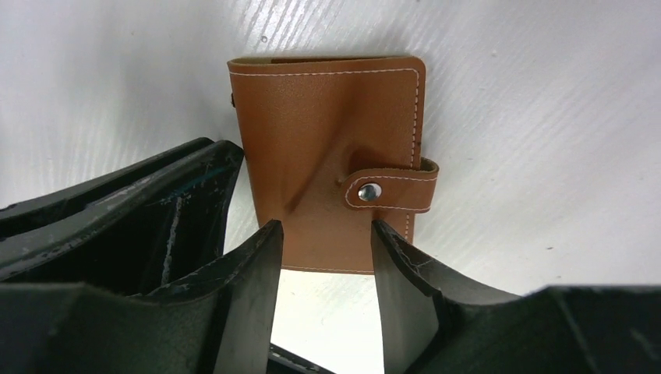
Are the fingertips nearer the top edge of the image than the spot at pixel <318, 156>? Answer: no
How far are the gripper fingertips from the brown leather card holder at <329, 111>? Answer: ~5.1 cm
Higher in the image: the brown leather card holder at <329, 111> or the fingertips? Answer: the brown leather card holder at <329, 111>
